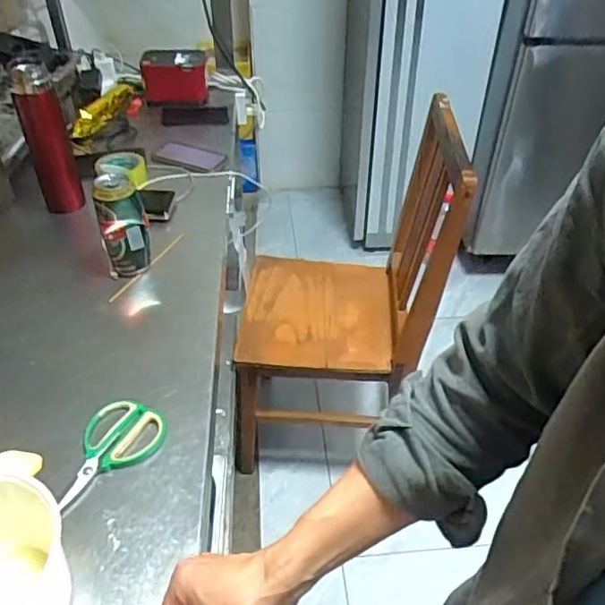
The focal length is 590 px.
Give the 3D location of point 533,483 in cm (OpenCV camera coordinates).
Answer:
(14.9, 11.6, 38.1)

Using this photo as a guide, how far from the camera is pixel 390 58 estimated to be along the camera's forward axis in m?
1.756

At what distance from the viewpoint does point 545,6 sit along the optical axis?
5.395 ft

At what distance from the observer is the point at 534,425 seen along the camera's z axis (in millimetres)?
423

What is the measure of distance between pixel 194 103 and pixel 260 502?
3.589 feet

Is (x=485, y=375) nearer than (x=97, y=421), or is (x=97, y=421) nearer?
(x=485, y=375)

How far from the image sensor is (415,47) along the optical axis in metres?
1.802

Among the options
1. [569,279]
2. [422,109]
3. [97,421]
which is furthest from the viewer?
[422,109]

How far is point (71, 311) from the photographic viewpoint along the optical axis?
3.209 ft

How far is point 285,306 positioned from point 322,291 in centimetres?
10.5

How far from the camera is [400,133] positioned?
2.130 metres

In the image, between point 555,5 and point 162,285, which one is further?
point 555,5

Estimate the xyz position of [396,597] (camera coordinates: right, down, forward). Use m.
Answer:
(0.194, 0.606, 1.219)

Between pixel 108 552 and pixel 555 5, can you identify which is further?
pixel 555 5

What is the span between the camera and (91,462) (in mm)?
728

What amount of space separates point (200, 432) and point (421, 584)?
2.371 feet

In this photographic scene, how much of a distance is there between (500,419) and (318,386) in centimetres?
116.8

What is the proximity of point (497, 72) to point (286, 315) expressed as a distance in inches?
37.91

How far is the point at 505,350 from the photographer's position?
0.416m

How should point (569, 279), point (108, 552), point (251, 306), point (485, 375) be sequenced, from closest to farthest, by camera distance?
point (569, 279) < point (485, 375) < point (108, 552) < point (251, 306)

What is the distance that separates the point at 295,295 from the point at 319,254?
3.682 feet

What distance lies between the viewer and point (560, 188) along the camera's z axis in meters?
2.162

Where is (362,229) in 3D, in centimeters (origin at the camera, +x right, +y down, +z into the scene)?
(23.4, -28.6, 232.6)
